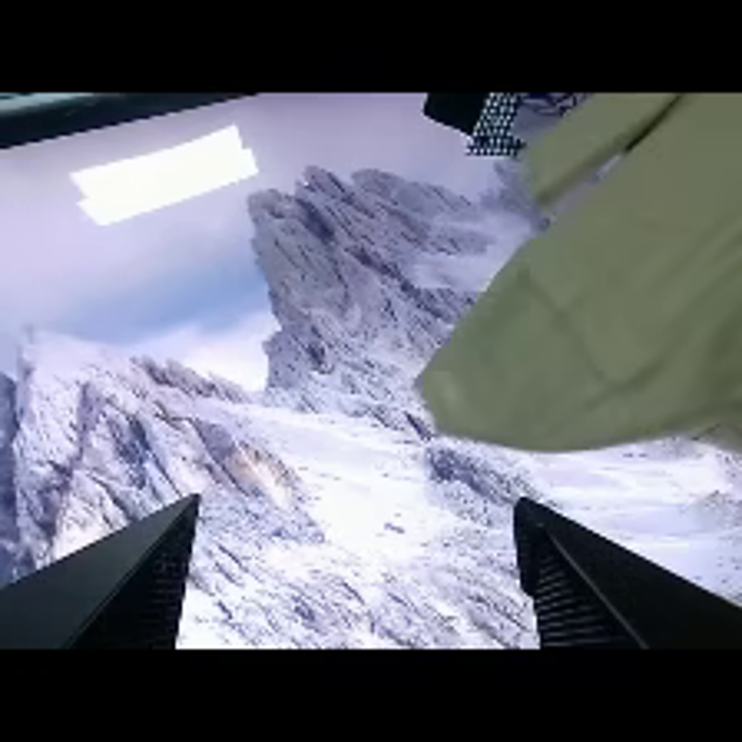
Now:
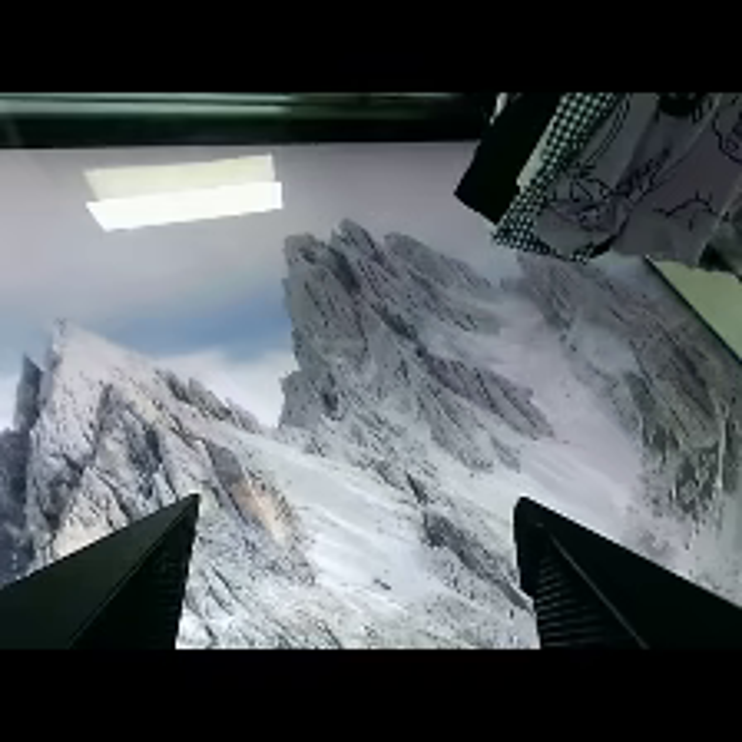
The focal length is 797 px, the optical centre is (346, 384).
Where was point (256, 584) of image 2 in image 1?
[264, 552]
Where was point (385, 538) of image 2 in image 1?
[392, 482]
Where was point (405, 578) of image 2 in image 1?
[418, 517]
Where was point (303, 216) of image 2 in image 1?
[262, 173]
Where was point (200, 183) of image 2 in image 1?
[151, 162]
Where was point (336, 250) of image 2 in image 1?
[303, 200]
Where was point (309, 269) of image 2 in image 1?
[278, 225]
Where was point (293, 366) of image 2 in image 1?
[274, 326]
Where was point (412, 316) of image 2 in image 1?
[392, 252]
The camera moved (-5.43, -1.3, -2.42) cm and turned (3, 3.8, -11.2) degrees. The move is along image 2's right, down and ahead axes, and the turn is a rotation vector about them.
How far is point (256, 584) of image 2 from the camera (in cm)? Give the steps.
In image 1: (264, 552)
Lens distortion: small
With the camera's turn undone = (264, 552) rotated by (-3, -3.8, 11.2) degrees = (173, 573)
Parallax in x = 173 - 256 = -83 px
Pixels from centre = 173 - 346 = -173 px
Depth = (focal length * move right - pixels from centre * move ahead) / parallax = (797 * (-5.43) - (-173) * (-2.42)) / (-83) = (-4327.71 - 418.66) / (-83) = -4746.37 / (-83) = 57.2 cm
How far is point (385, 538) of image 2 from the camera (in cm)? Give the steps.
In image 1: (392, 482)
Lens distortion: small
With the camera's turn undone = (392, 482) rotated by (-3, -3.8, 11.2) degrees = (315, 526)
Parallax in x = 315 - 385 = -70 px
Pixels from centre = 315 - 346 = -31 px
Depth = (focal length * move right - pixels from centre * move ahead) / parallax = (797 * (-5.43) - (-31) * (-2.42)) / (-70) = (-4327.71 - 75.02) / (-70) = -4402.73 / (-70) = 62.9 cm
